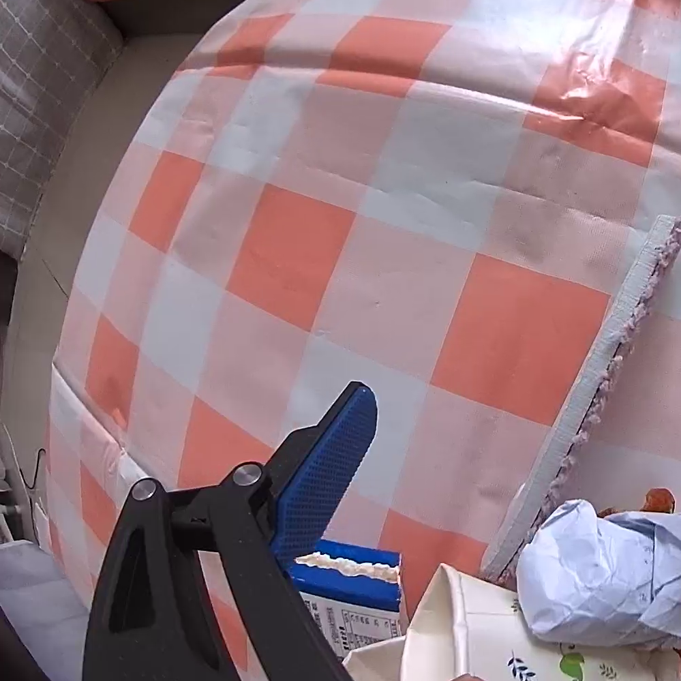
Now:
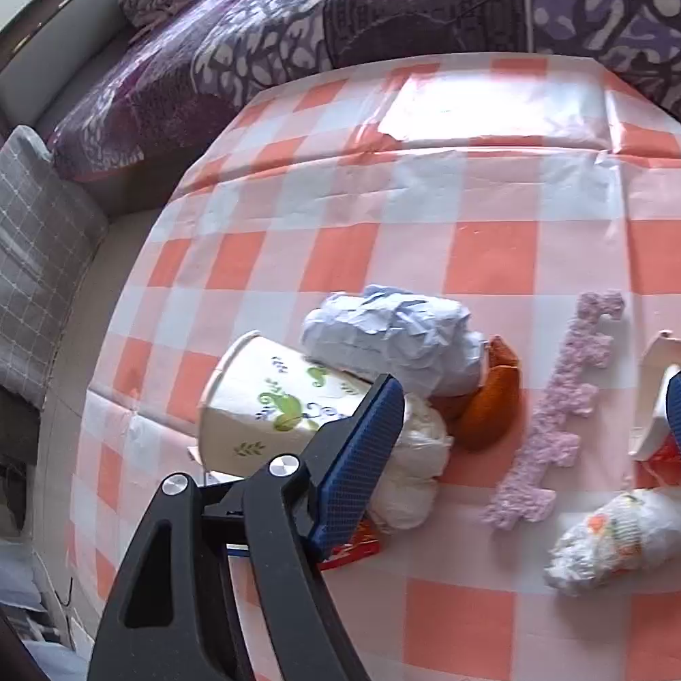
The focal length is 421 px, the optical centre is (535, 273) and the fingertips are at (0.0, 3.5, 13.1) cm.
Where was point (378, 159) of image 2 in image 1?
[611, 146]
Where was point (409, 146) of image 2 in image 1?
[670, 143]
